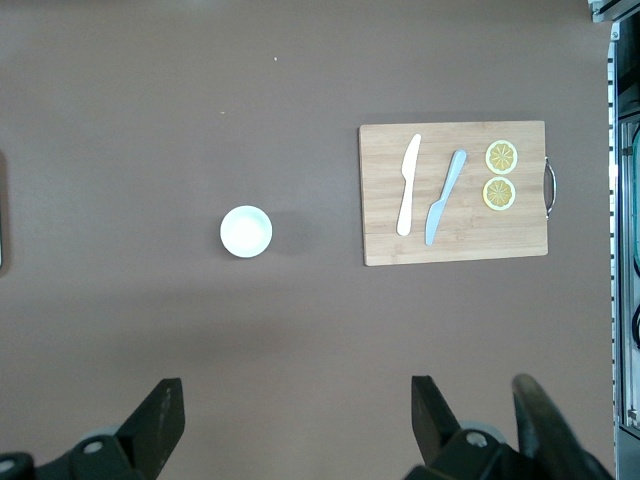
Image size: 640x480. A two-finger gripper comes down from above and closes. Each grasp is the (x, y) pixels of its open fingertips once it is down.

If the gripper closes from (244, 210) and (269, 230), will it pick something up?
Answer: No

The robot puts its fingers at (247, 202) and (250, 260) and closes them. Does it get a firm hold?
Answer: Yes

